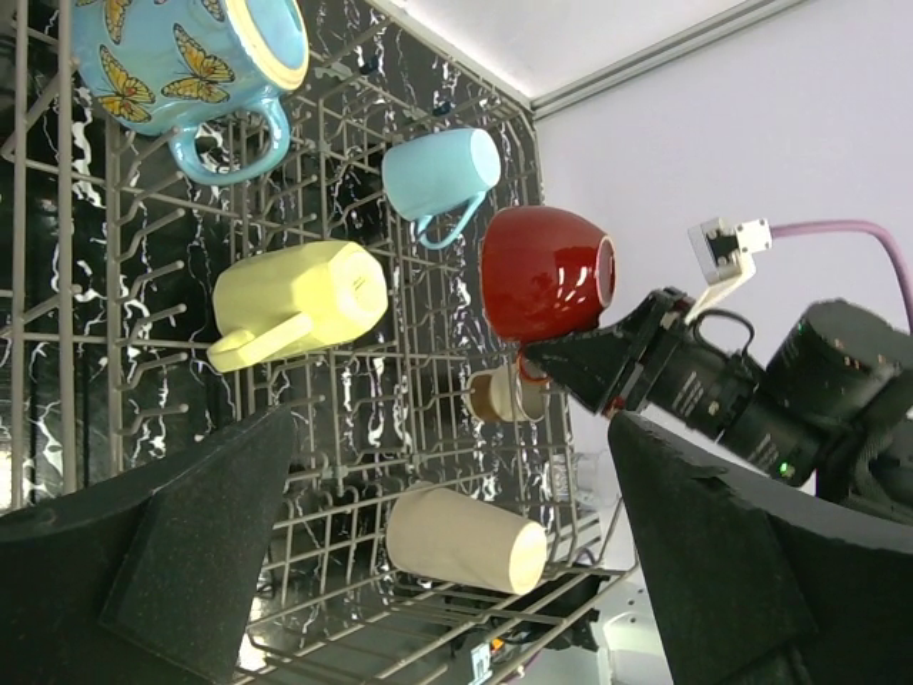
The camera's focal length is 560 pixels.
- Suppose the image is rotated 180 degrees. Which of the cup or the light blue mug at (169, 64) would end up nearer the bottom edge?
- the light blue mug
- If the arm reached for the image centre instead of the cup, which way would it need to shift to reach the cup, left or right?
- left
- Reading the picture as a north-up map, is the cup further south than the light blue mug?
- yes
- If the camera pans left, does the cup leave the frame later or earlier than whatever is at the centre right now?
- later
